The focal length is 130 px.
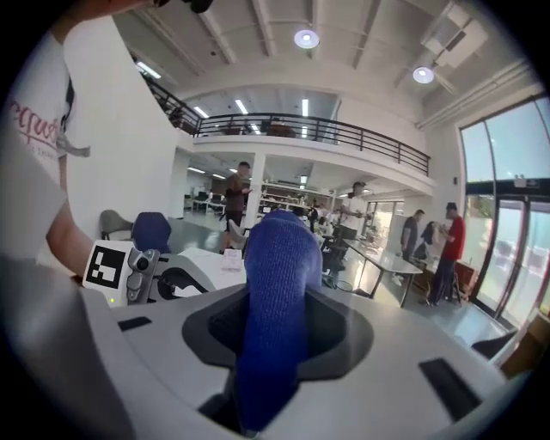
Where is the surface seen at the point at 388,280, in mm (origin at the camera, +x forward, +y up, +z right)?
(2170, -1329, 2398)

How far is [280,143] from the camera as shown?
3.05m

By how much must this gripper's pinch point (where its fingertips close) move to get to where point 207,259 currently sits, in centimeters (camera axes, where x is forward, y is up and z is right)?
(58.0, -17.7, -40.6)

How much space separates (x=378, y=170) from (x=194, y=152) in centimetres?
563.7

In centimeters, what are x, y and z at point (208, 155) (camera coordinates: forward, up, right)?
(440.3, 253.6, -273.0)

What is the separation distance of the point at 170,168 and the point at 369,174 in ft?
14.65

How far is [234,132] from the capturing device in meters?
3.69

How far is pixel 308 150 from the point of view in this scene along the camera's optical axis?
303.7 cm

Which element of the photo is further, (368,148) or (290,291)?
(368,148)

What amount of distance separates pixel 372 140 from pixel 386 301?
4025 millimetres

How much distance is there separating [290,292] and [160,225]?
67.97 inches

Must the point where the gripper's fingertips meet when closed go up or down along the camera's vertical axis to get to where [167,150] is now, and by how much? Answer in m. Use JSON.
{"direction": "up", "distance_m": 1.173}

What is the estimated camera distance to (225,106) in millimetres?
5128

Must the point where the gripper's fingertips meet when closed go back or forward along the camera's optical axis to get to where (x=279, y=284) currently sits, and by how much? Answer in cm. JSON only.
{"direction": "back", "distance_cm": 3.0}

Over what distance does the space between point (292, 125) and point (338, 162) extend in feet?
6.39

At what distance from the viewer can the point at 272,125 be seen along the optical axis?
3.42 m

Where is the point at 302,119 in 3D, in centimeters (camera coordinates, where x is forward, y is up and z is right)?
(342.9, 316.9, 77.7)

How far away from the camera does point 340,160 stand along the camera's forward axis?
2949 mm

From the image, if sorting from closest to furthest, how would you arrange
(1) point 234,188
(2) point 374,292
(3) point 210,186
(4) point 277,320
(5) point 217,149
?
(4) point 277,320 < (2) point 374,292 < (1) point 234,188 < (5) point 217,149 < (3) point 210,186

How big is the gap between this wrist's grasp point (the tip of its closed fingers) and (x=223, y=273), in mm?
592

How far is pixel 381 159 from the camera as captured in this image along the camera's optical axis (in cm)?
268.7

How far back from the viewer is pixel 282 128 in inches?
136.55

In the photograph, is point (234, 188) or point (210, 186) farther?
point (210, 186)

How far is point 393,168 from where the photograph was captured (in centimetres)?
265.0

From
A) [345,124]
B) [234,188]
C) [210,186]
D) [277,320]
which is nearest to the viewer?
[277,320]

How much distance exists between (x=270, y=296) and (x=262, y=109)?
7824 millimetres

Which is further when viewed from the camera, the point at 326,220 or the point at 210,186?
the point at 210,186
